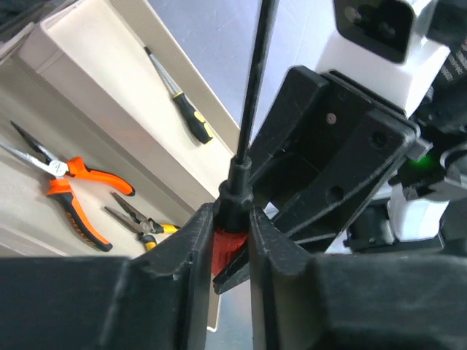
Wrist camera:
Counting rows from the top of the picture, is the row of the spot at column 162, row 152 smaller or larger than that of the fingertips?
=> Smaller.
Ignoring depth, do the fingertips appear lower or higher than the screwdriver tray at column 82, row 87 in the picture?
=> Lower.
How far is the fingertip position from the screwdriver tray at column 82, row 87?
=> About 19.7 cm.
